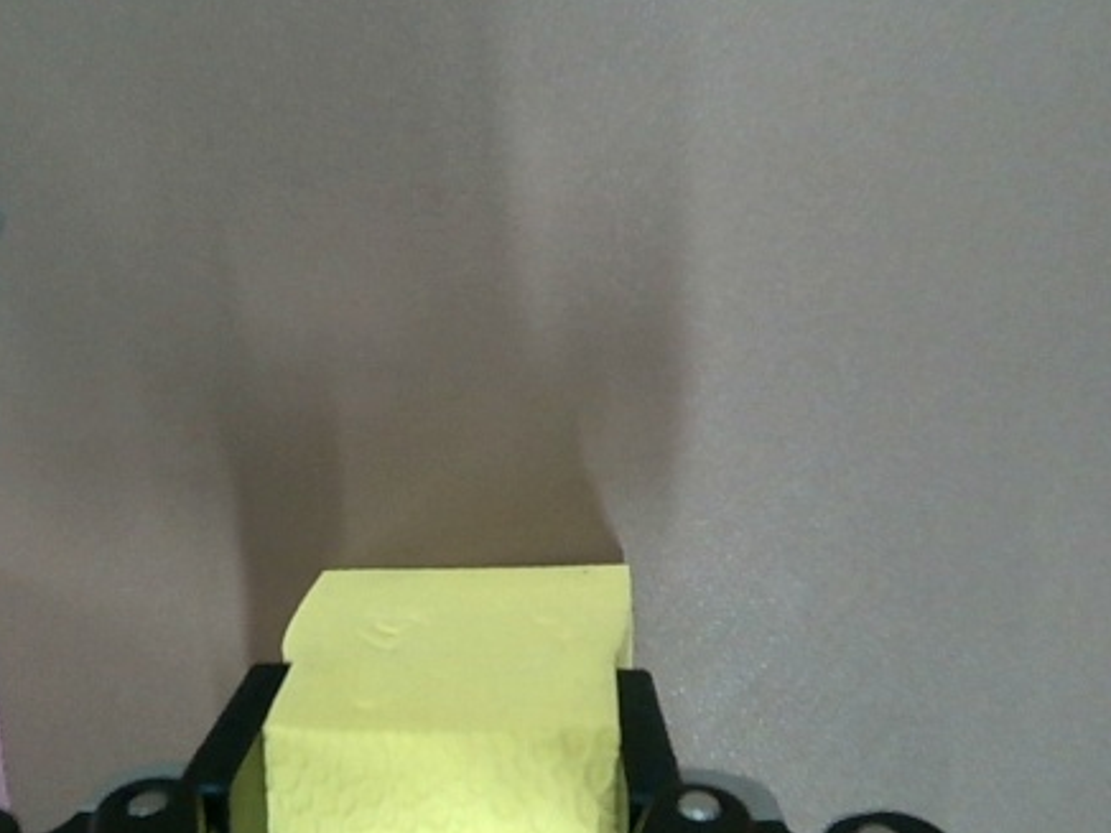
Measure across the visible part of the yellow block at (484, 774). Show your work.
Physical span ~ 4.6 cm
Endpoints: (268, 774), (617, 774)
Span in pixels = 617 - 268 = 349 px
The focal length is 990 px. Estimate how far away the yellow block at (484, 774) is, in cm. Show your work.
Distance from the camera = focal length * physical span / span in pixels = 990 * 4.6 / 349 = 13.0 cm
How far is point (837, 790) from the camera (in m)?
0.197
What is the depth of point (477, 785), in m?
0.127
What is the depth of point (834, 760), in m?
0.196
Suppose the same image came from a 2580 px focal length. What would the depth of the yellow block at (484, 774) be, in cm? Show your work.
Distance from the camera = focal length * physical span / span in pixels = 2580 * 4.6 / 349 = 34.0 cm
